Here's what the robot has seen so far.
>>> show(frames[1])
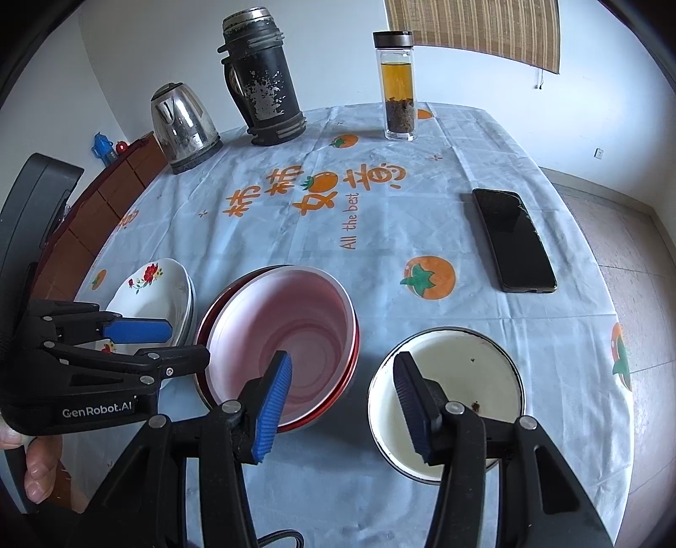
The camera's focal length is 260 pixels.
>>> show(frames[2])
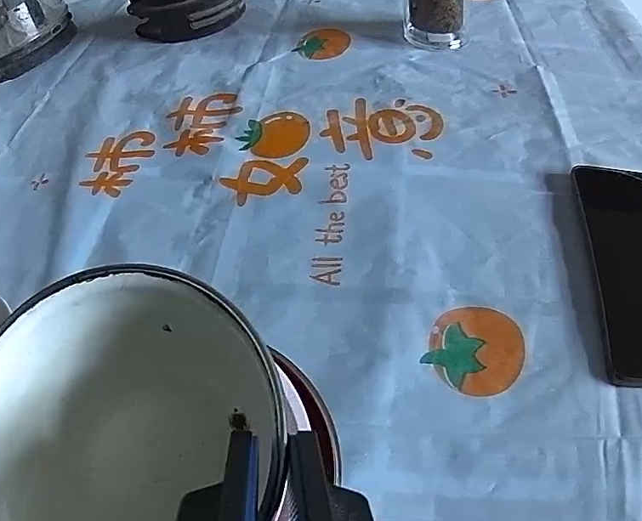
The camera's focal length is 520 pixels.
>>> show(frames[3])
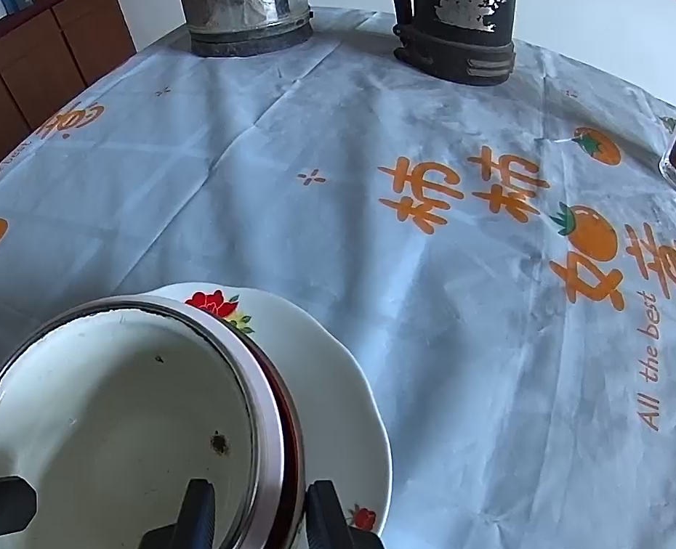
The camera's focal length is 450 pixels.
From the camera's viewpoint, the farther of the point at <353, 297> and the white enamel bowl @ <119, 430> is the point at <353, 297>.
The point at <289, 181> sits 32.5 centimetres from the camera.
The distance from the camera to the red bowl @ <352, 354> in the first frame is 15.6 centimetres.
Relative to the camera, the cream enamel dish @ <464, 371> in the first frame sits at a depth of 18.4 centimetres.
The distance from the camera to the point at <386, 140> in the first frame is 42.5 centimetres.
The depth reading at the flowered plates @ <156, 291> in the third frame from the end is 27.1 centimetres.
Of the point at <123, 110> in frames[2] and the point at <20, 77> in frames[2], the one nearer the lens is the point at <123, 110> in frames[2].
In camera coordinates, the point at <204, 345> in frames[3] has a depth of 14.0 centimetres.
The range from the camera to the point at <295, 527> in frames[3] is 10.4 centimetres.
